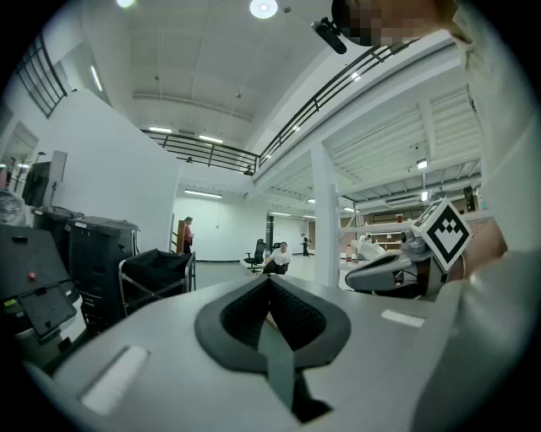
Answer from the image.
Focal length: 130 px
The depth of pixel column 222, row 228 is 14.3 ft.
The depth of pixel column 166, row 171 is 4.6 ft.
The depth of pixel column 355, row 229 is 4.0 ft.
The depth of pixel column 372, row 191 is 4.1 ft.
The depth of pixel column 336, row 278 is 4.3 ft.
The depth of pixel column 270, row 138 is 16.1 ft.
